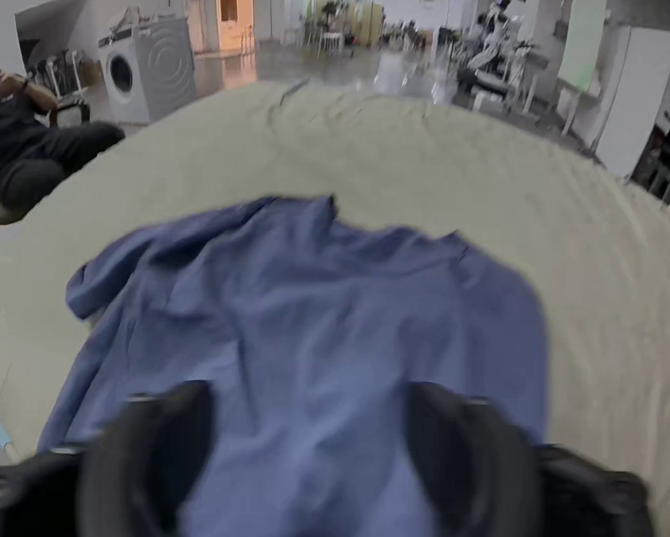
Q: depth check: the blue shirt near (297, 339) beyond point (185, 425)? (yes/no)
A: yes
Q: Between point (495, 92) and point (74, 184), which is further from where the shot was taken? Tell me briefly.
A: My answer is point (495, 92).
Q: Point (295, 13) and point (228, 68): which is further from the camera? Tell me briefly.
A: Point (295, 13) is farther.
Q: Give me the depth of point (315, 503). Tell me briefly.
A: About 155 mm from the camera.
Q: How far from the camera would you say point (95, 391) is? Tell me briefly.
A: Depth: 169 mm.
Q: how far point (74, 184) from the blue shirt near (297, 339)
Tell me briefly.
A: Straight line: 569 mm.
